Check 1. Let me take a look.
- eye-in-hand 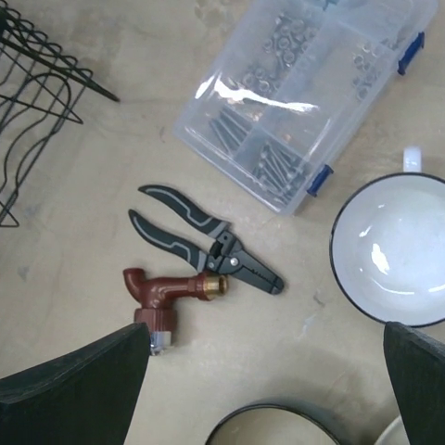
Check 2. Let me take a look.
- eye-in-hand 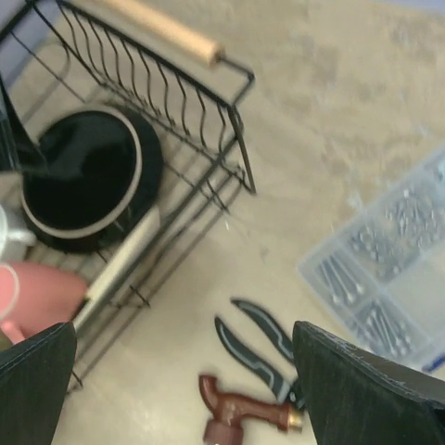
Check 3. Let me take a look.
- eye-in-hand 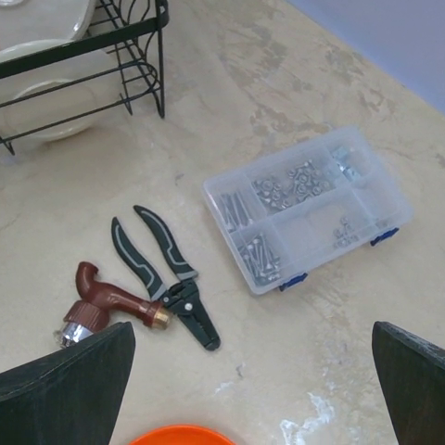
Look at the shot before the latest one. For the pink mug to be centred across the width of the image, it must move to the right.
